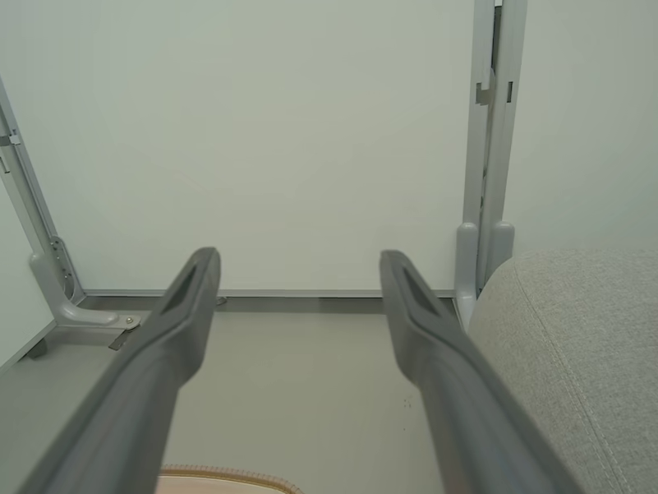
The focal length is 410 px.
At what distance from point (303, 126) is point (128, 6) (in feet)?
1.30

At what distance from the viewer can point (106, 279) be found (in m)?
0.98

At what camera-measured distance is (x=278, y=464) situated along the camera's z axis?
0.65 m

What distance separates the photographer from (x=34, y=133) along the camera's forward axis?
816 millimetres

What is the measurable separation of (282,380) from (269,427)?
108 mm

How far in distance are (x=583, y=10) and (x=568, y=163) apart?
251 millimetres

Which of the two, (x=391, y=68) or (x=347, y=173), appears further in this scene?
(x=347, y=173)

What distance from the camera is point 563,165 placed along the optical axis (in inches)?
30.17

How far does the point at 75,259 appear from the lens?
0.96 meters

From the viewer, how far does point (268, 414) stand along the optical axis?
28.83 inches

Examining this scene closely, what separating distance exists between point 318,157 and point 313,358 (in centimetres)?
41.4

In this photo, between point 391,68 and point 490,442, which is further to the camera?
point 391,68

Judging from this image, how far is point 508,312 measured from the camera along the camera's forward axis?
0.46 meters

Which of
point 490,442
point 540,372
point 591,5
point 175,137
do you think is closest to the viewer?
point 490,442

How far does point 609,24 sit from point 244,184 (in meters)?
0.69

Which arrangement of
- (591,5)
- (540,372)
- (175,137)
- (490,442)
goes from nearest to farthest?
1. (490,442)
2. (540,372)
3. (591,5)
4. (175,137)

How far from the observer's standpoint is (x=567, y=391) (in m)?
0.34

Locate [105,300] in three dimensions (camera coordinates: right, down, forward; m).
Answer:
(-0.607, 0.148, 1.040)

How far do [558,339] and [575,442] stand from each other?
0.324 ft

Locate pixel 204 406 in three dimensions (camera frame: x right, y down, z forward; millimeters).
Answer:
(-238, 304, 757)

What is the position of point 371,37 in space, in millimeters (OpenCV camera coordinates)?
(74, -366, 696)

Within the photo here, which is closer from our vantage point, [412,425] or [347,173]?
[412,425]

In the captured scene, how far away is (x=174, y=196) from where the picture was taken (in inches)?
33.87
